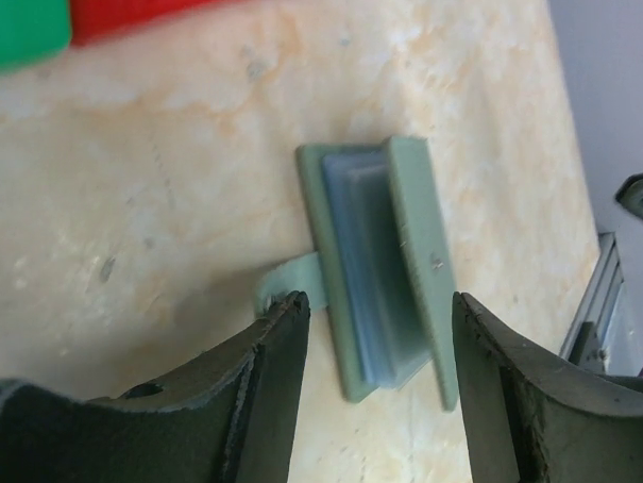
Okay, how far behind the green bin at 5,37 does the spot at 275,256 sit?
A: 13.3 centimetres B: 8.2 centimetres

B: 8.2 centimetres

Give me the range from the camera to the spot at 161,346.
A: 13.4 centimetres B: 27.0 centimetres

A: 13.4 centimetres

Between the spot at 383,81 and the spot at 74,28, which is nearer the lens?
A: the spot at 383,81 B: the spot at 74,28

B: the spot at 74,28

Which is farther from the spot the photo was taken from, the spot at 489,185 or the spot at 144,65?
A: the spot at 144,65 B: the spot at 489,185

B: the spot at 489,185

